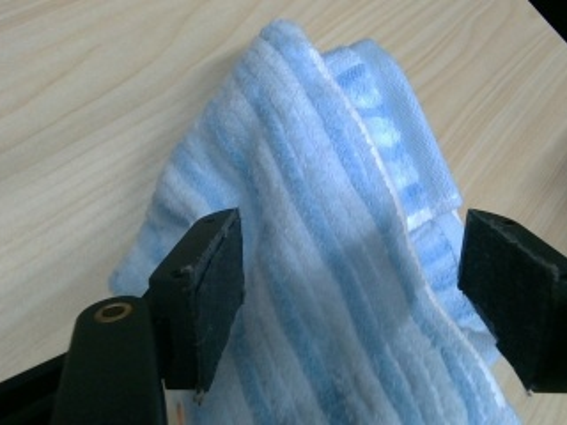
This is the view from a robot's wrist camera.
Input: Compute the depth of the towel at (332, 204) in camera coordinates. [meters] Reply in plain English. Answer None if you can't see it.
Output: Seen from the camera, the towel at (332, 204) lies at a depth of 0.114 m.
